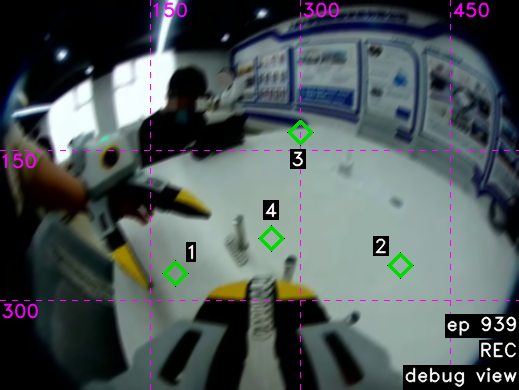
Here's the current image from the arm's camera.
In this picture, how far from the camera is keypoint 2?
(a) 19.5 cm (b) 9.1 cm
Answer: a
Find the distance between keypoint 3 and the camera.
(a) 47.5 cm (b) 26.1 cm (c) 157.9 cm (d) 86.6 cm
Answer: d
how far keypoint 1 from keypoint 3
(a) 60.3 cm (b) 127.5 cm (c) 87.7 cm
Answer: c
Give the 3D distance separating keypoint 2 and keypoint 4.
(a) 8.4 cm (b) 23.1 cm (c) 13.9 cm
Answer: b
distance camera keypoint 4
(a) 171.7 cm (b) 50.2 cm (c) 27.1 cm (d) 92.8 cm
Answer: c
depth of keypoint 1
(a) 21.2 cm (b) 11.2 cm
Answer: a
